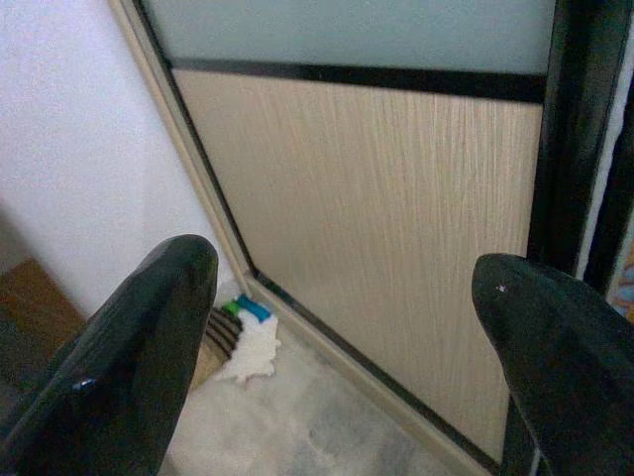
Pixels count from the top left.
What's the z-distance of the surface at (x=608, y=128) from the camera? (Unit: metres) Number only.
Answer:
0.26
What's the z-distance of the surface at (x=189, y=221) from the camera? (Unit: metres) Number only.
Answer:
1.02
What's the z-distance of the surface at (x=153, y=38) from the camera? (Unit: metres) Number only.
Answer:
0.76
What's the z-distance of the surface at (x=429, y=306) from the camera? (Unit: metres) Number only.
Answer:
0.51
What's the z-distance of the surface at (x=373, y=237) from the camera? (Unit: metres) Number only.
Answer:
0.53
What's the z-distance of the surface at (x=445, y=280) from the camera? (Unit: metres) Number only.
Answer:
0.46
